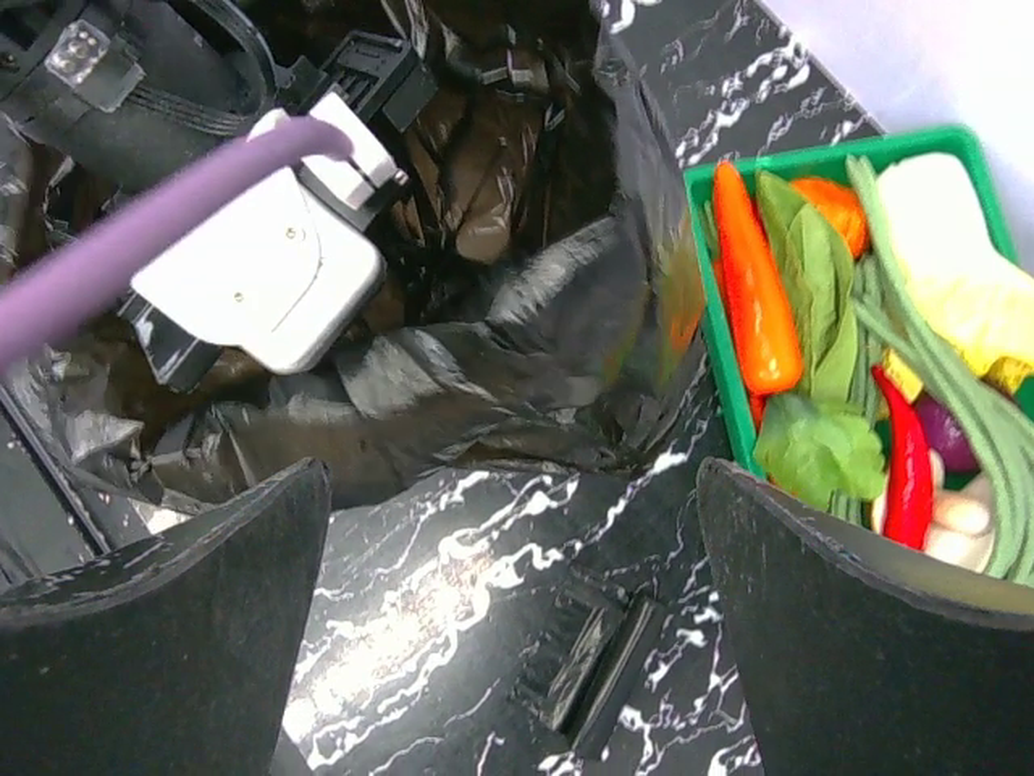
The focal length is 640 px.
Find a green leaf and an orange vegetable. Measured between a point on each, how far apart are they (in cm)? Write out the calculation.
Green leaf: at (819, 448), depth: about 44.8 cm
Orange vegetable: at (760, 311), depth: about 45.3 cm
Gap in the image plane: about 10.6 cm
Depth gap = 45.3 - 44.8 = 0.5 cm
Total distance = sqrt(gap in the image plane^2 + depth gap^2) = sqrt(10.6^2 + 0.5^2) = 10.6 cm
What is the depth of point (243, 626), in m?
0.10
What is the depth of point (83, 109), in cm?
17.5
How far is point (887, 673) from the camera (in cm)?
7.4
